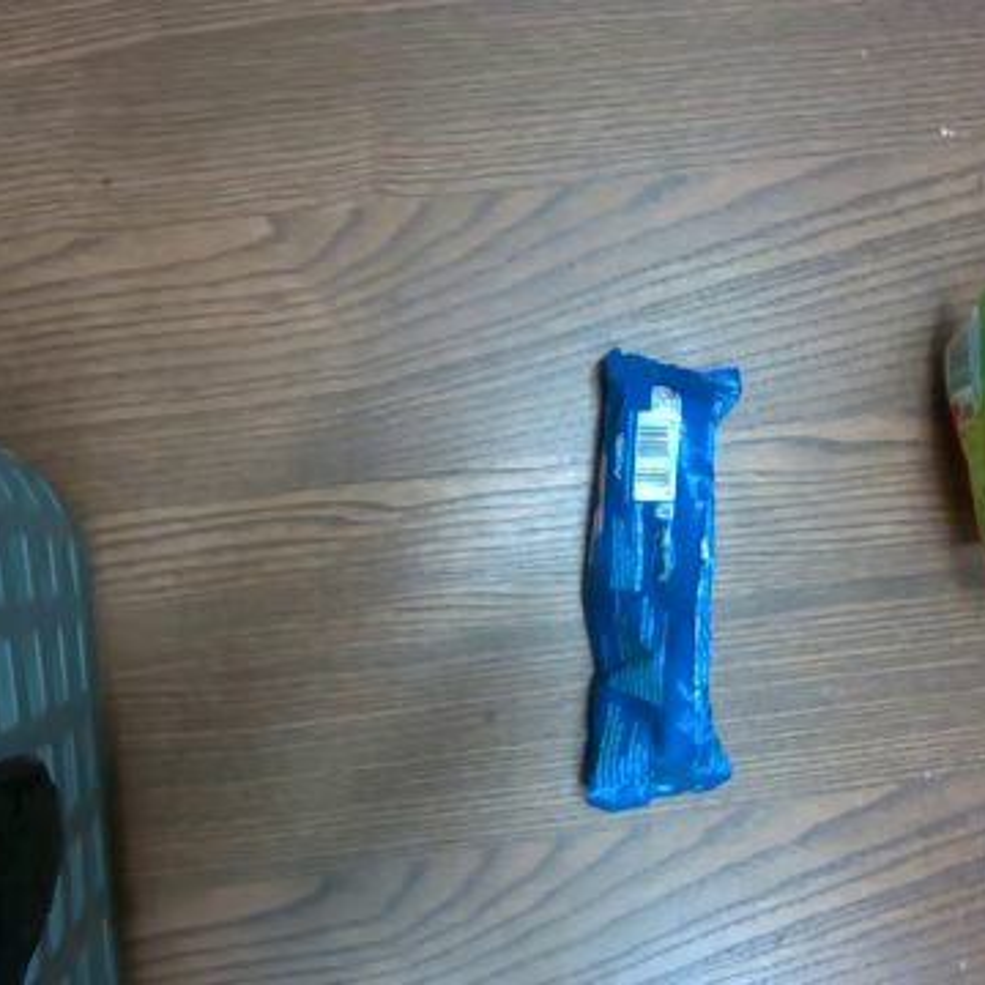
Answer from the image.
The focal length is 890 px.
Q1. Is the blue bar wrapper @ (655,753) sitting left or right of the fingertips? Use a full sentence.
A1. The blue bar wrapper @ (655,753) is positioned to the gripper's right.

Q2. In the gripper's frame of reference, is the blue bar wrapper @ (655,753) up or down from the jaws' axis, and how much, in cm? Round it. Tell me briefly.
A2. The gripper should go 19 centimeters down.

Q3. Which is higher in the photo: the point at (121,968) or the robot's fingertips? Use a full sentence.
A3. The robot's fingertips are higher in the photo.

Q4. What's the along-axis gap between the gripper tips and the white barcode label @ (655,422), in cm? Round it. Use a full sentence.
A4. Measured along the approach axis, the fingertips are short of the white barcode label @ (655,422) by 27 centimeters.

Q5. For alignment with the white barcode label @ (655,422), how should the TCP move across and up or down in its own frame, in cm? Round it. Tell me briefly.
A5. The gripper should go 6 centimeters right and 6 centimeters down.

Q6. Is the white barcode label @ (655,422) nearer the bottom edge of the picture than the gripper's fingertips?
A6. No.

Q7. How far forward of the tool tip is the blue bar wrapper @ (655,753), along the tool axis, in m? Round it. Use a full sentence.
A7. The along-axis distance from the fingertips to the blue bar wrapper @ (655,753) works out to 0.21 meters.

